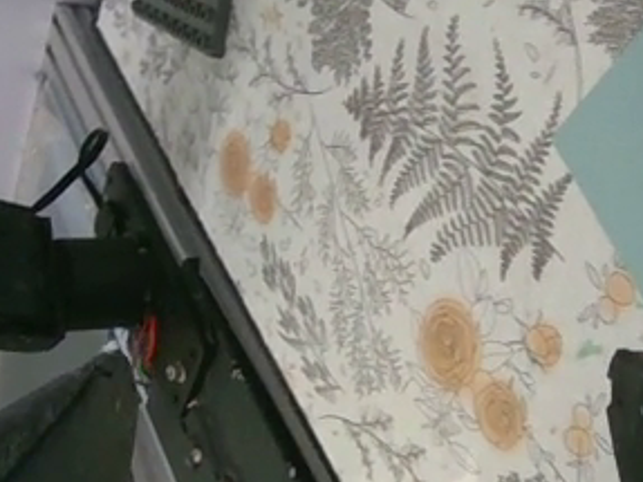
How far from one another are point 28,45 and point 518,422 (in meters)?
0.649

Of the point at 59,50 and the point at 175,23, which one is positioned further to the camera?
the point at 59,50

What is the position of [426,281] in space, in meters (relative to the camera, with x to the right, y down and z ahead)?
(0.048, 0.018, 0.431)

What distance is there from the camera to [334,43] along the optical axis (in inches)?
19.38

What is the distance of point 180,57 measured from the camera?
0.646 metres

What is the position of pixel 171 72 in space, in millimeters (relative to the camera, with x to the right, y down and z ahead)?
(-100, -113, 660)

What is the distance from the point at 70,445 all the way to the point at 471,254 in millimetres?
302

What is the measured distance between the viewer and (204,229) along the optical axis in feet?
2.032

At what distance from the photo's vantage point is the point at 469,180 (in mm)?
407

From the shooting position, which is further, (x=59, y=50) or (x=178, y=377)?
(x=59, y=50)

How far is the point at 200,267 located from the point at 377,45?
8.79 inches

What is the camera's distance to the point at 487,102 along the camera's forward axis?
1.302ft

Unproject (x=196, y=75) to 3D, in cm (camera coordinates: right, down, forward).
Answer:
(-7.9, -10.6, 62.9)

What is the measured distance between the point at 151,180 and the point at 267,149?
15.9cm

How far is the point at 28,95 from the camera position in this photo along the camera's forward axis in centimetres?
91.0

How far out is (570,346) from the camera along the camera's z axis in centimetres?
36.0

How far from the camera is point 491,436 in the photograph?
39.6 cm

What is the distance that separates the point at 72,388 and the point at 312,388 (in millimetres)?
395

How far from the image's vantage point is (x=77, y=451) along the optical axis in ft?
0.399

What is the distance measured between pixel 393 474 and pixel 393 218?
0.395ft
